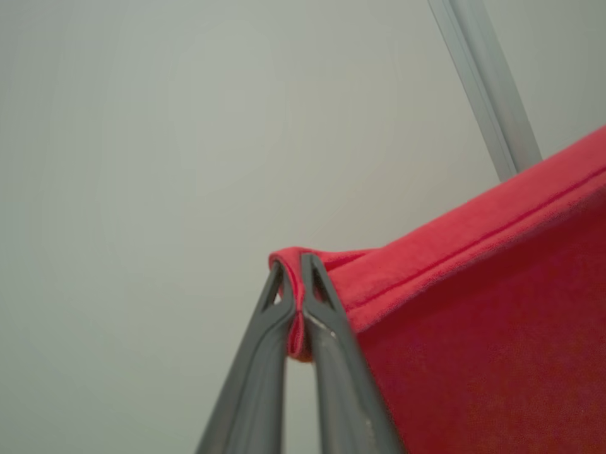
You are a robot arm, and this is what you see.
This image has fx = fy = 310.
Query: What's the camera's distance to the point at (208, 375)?
Result: Approximately 14.8 inches.
Query: Kindly provide the distance between the point at (215, 77) and the point at (500, 128).
Result: Approximately 15.7 inches.
Query: Does the camera see the point at (500, 128) from a shorter distance than the point at (67, 293)? Reply YES or NO.
Result: NO.
Query: camera to the point at (54, 70) distance pls
Result: Approximately 14.7 inches.
Query: Could you estimate how far the point at (215, 77) is from the camera?
Result: Approximately 15.8 inches.
